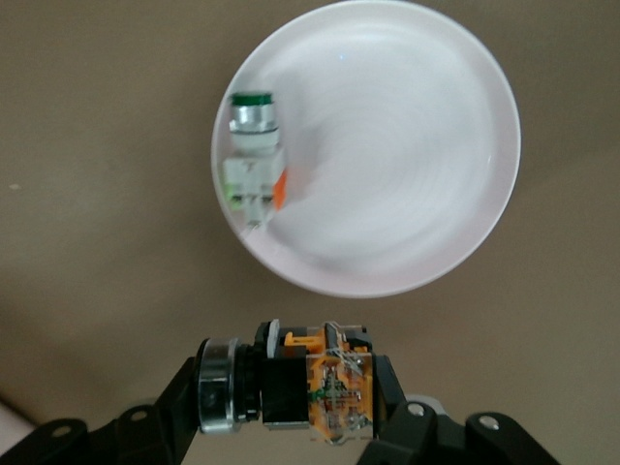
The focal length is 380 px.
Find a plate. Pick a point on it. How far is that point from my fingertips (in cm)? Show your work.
Where the fingertips would meet: at (287, 370), depth ≈ 16.4 cm
Plate: at (397, 111), depth ≈ 22.6 cm
Ahead = object depth - fingertip depth = 22.6 - 16.4 = 6.2 cm
Right of the fingertips ≈ 6.2 cm
Down from the fingertips ≈ -13.4 cm
Straight-line distance = √(ahead² + right² + down²) = √(6.2² + 6.2² + (-13.4)²) = 16.0 cm
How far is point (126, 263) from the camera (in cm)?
29.9
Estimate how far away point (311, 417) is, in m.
0.135
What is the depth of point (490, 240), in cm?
26.4
